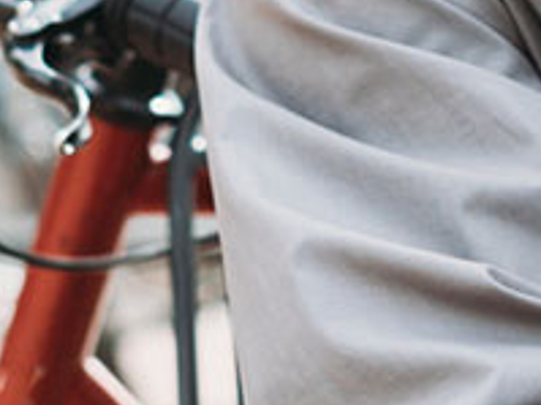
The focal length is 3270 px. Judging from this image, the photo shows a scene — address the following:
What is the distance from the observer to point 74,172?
6.37 feet

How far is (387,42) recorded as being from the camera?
4.70 feet

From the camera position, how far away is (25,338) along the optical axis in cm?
197

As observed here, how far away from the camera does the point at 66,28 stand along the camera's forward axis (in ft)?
6.12

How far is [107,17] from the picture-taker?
73.3 inches

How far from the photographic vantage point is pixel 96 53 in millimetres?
1890

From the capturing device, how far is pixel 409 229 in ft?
4.47

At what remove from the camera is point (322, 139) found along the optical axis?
4.61ft

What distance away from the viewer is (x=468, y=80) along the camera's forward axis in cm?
142
